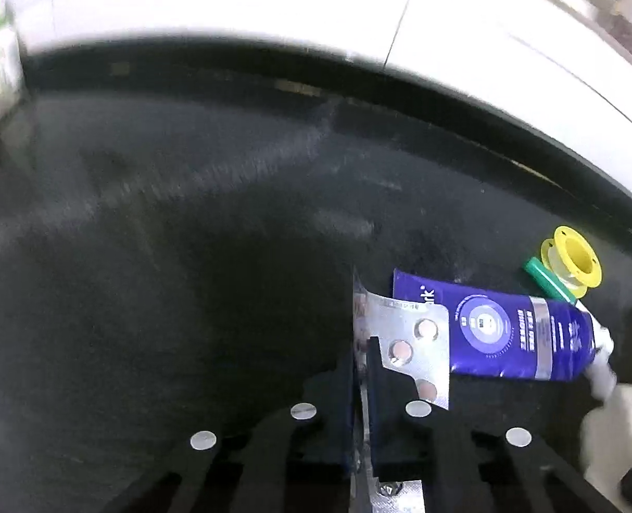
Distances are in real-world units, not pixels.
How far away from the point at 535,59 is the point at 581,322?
227 millimetres

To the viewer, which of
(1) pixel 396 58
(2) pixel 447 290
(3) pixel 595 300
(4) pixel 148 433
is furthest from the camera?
(1) pixel 396 58

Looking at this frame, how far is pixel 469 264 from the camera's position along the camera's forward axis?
0.584ft

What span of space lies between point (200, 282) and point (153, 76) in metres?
0.255

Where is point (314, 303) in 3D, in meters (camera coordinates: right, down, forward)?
(-0.001, 0.022, 0.149)

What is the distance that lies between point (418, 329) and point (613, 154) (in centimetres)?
32.2

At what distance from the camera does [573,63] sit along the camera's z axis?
17.6 centimetres

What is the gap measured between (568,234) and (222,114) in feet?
0.937

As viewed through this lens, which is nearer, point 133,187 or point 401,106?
point 133,187

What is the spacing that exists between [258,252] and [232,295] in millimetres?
27

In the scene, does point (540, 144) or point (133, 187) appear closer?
point (133, 187)

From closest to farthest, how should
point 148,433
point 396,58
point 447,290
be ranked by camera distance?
point 148,433, point 447,290, point 396,58

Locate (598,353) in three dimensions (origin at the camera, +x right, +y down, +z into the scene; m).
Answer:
(0.165, 0.057, 0.127)

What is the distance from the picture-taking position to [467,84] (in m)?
0.237

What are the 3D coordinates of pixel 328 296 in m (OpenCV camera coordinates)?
(0.006, 0.019, 0.153)

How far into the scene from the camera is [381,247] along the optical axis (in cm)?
17.4

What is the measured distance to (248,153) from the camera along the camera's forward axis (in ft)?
0.670

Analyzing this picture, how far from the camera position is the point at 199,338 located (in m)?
0.131

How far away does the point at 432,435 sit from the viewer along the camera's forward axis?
0.216ft

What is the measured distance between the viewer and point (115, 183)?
174 millimetres

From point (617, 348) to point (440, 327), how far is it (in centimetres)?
17.7

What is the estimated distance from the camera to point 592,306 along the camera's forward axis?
177 mm

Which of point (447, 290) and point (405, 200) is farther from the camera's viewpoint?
point (405, 200)
